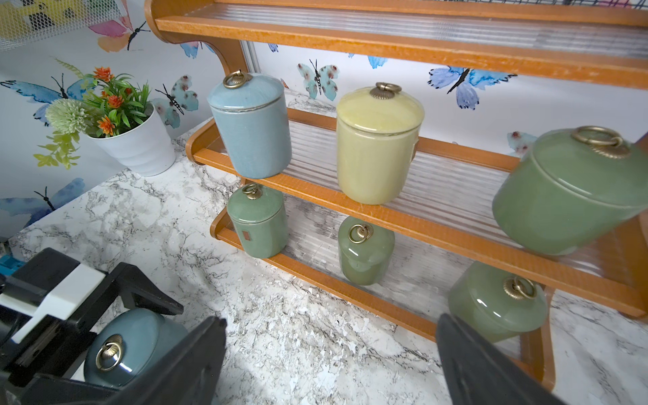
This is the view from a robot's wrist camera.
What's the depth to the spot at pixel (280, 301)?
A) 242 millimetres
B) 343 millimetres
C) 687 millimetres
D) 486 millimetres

B)

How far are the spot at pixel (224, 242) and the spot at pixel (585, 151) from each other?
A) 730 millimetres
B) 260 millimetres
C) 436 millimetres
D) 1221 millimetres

C)

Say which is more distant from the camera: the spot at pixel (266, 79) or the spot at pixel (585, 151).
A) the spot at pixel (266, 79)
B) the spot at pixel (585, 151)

A)

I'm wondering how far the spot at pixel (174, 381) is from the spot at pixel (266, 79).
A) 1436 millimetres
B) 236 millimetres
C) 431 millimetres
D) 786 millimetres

B)

